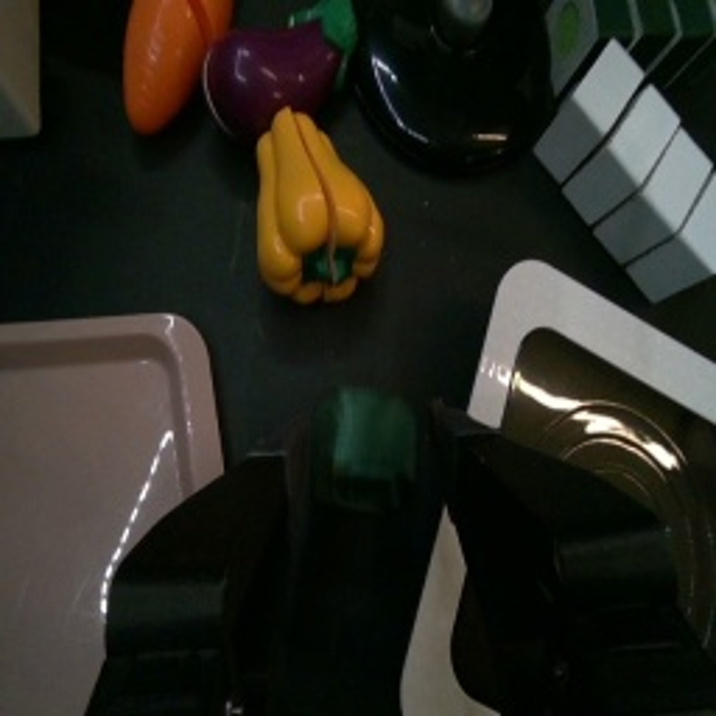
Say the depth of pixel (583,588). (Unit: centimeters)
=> The camera is 7.1 centimeters from pixel (583,588).
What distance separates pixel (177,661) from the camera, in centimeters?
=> About 6.9 centimeters from the camera.
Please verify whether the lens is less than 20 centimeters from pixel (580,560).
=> yes
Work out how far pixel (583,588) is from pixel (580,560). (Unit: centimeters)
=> I get 0.3 centimeters.
